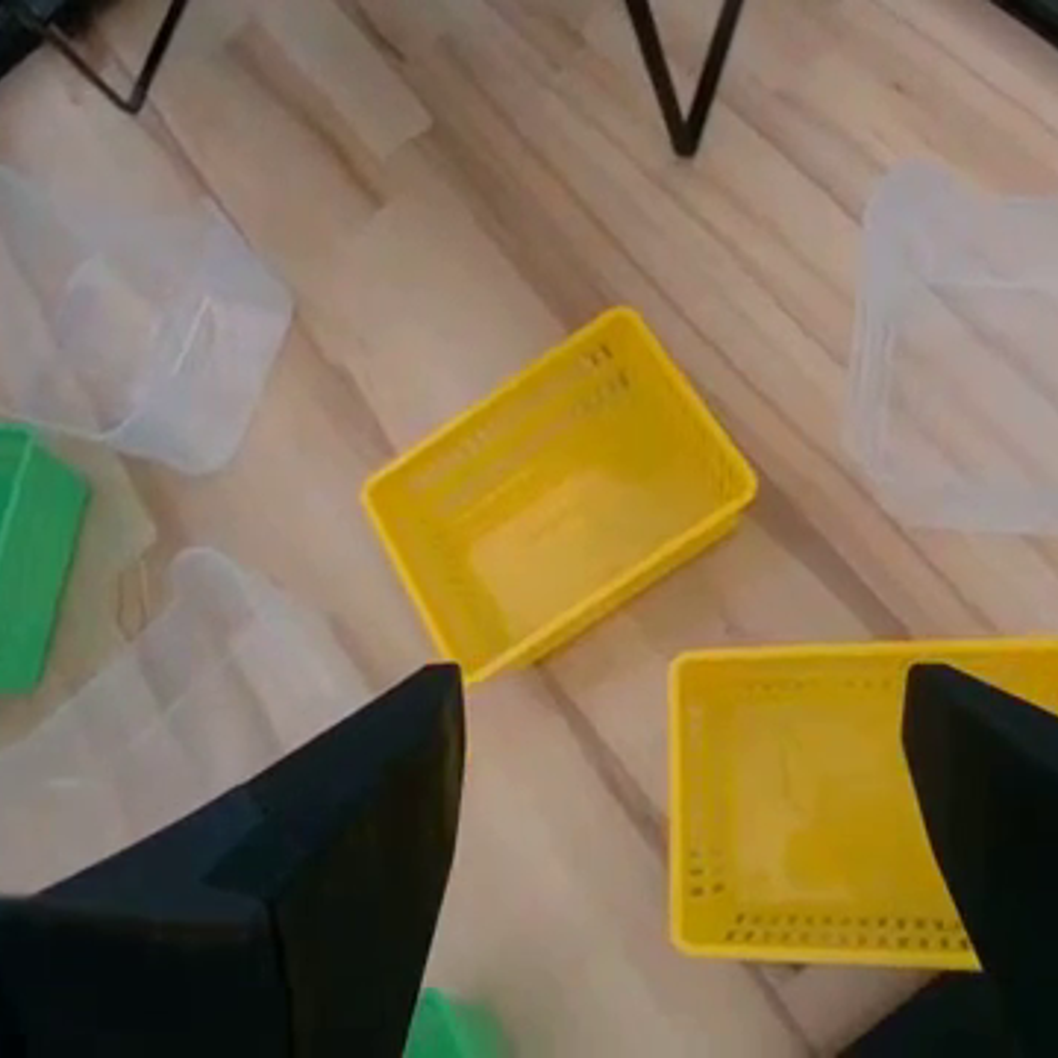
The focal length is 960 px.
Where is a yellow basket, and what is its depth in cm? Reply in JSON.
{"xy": [806, 877], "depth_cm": 39.4}
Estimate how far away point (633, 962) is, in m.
0.407
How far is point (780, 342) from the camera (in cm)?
46.8
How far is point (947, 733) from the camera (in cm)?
9.5
